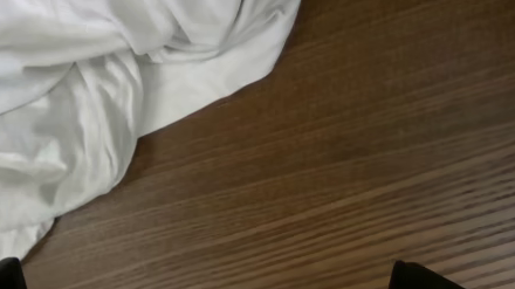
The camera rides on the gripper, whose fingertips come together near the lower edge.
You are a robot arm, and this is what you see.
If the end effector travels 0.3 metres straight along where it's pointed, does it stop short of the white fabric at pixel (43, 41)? No.
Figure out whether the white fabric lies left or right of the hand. Left.
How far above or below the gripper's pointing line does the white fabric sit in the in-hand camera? Up: 0.030 metres.
